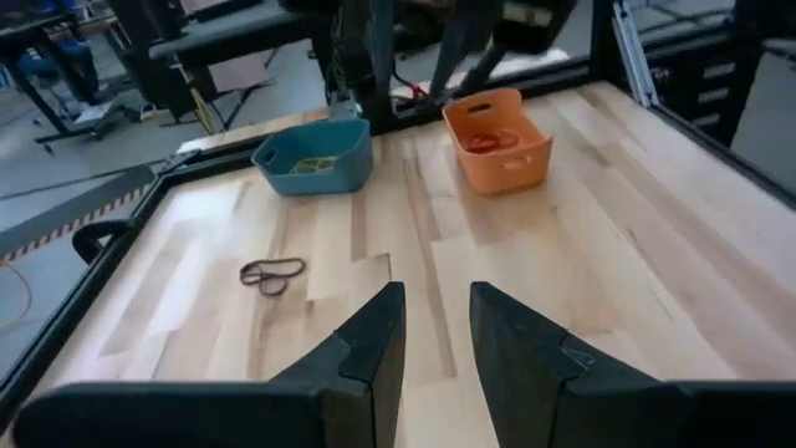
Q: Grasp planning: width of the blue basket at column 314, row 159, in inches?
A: 6.4 in
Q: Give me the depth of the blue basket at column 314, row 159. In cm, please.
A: 61.3 cm
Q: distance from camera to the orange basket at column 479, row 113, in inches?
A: 21.5 in
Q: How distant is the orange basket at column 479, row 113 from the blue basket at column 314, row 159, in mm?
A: 253 mm
